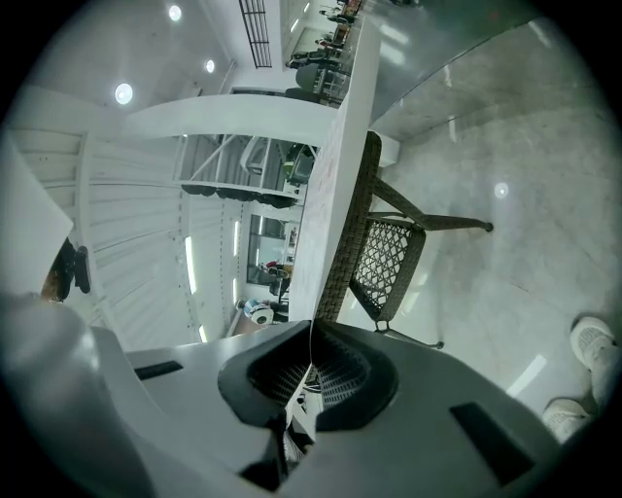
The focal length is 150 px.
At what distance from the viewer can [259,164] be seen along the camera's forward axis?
1096 mm

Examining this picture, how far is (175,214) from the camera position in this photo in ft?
7.271

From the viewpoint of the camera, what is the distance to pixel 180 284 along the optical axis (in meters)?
2.591

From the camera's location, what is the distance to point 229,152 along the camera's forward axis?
3.835 ft

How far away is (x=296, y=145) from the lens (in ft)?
3.378

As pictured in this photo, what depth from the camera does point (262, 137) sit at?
1.017 metres

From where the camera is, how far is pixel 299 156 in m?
1.012
